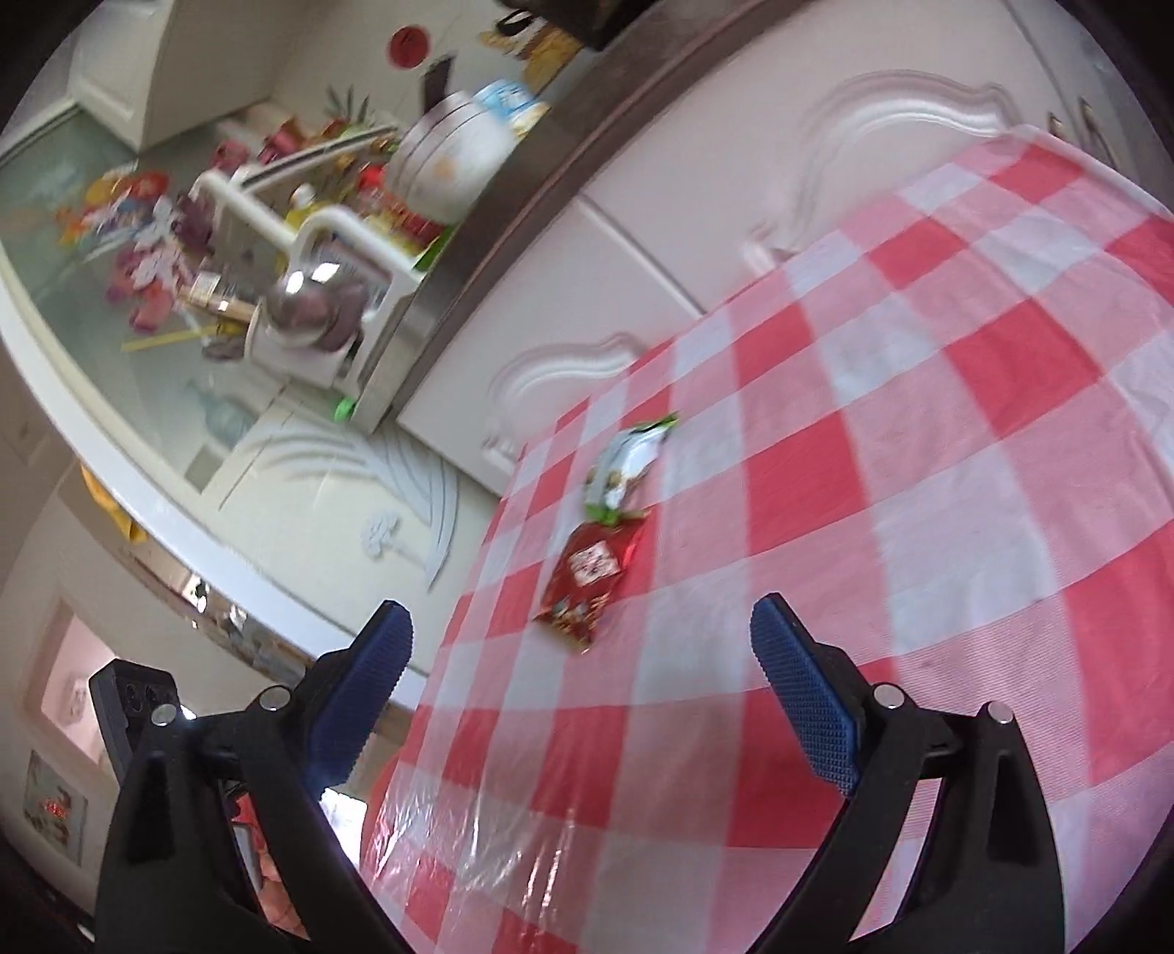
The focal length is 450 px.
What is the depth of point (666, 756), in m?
0.144
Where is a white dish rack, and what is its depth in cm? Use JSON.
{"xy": [254, 200], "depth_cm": 35.0}
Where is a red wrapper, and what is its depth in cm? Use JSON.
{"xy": [593, 564], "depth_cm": 23.9}
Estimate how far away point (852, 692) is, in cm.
6.9
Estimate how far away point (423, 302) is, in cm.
38.8
